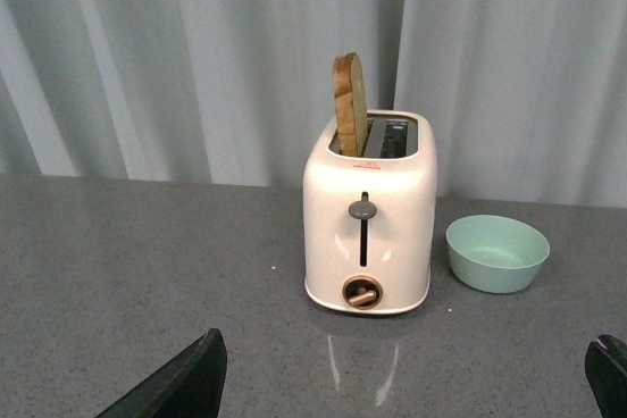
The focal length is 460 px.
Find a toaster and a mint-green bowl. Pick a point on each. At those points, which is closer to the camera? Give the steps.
Toaster: at (368, 203), depth ≈ 38.6 cm
Mint-green bowl: at (496, 252), depth ≈ 58.2 cm
Compare the depths: 38.6 < 58.2
Closer to the camera: toaster
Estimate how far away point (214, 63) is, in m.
0.646
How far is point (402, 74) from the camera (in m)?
0.622
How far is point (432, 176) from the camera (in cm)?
41.0
